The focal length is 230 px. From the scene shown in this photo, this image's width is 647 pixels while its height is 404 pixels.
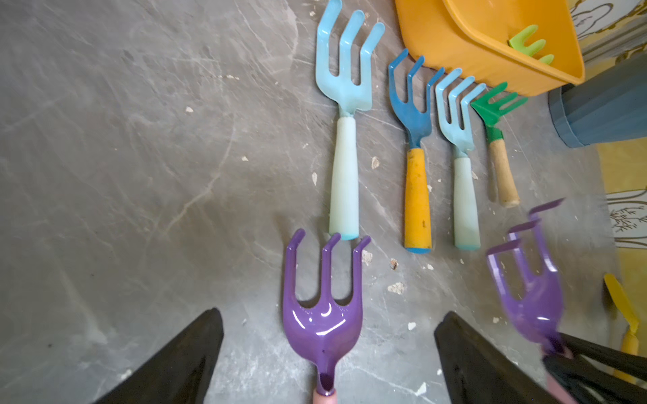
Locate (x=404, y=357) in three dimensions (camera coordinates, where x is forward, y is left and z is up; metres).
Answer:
(0.212, -0.074, -0.143)

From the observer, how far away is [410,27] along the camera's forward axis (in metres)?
0.263

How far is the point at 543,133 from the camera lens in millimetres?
427

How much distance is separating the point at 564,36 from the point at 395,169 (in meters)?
0.424

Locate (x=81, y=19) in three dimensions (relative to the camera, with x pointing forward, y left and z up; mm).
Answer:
(146, 158, 107)

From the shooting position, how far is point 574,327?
36.1 centimetres

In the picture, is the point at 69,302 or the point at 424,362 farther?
the point at 424,362

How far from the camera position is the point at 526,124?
0.401m

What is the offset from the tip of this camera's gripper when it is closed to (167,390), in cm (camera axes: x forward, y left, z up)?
(-2.7, 4.8, -0.5)

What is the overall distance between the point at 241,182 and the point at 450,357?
157 mm

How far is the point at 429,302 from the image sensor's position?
0.775 feet

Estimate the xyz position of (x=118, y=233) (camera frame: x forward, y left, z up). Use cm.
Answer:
(13.7, 12.6, -2.2)

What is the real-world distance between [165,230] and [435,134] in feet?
0.968

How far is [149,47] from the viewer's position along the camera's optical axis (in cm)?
16.1

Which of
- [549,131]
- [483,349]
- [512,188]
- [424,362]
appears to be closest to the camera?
[483,349]

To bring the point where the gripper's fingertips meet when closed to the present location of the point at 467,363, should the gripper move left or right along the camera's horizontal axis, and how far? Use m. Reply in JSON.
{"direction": "right", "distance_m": 0.048}

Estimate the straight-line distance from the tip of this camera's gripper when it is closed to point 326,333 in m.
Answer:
0.095

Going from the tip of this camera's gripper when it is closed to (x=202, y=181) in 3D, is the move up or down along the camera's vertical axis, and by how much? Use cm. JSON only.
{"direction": "up", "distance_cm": 6.0}

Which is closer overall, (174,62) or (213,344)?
(213,344)

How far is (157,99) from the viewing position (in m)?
0.158

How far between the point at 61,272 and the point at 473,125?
0.436 m

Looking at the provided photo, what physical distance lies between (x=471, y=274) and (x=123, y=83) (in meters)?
0.371

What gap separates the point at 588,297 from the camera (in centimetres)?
39.8

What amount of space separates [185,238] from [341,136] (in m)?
0.143

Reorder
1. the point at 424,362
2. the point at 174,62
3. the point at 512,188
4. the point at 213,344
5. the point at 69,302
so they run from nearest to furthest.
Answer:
the point at 213,344 → the point at 69,302 → the point at 174,62 → the point at 424,362 → the point at 512,188

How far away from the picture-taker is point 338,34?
0.788ft

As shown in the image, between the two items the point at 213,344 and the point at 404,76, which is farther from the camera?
the point at 404,76
